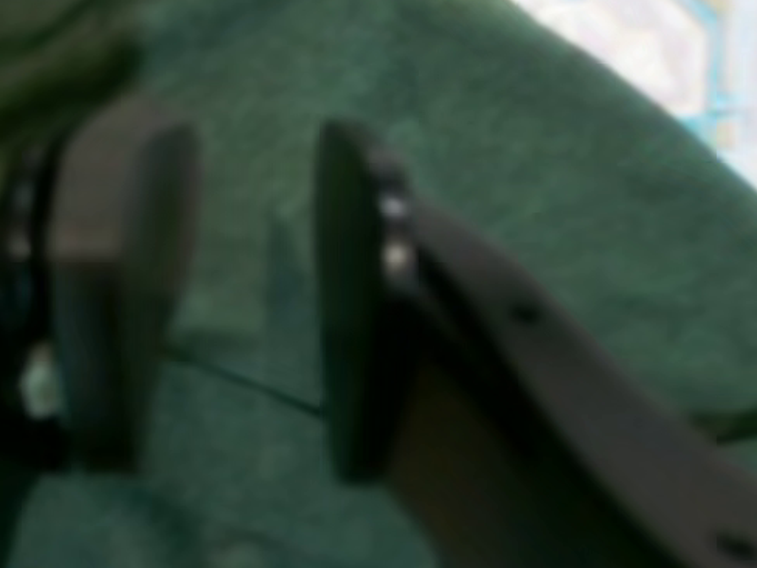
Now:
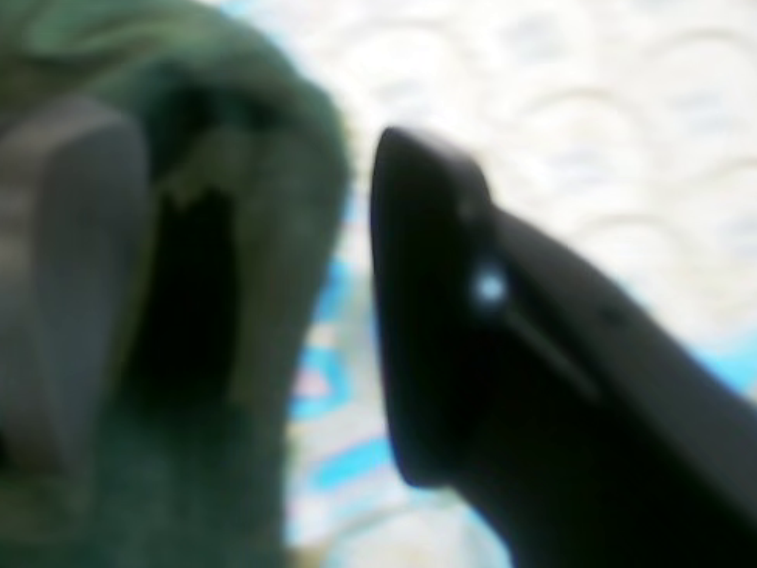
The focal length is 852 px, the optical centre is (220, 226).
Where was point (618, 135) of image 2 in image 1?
out of view
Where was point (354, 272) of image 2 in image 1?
hidden
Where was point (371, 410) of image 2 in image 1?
hidden
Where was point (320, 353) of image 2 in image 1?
hidden
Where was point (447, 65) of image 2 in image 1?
out of view
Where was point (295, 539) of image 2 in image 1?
hidden
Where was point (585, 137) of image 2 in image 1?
out of view
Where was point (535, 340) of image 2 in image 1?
on the gripper
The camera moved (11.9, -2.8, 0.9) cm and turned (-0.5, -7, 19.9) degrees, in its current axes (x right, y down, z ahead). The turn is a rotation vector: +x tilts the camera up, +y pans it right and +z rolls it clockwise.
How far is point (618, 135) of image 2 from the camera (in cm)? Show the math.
Match in image 1: out of view, so can't triangulate
Depth ≈ 17.5 cm
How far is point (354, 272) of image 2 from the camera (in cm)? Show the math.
Match in image 1: hidden, so can't triangulate
Depth ≈ 16.7 cm
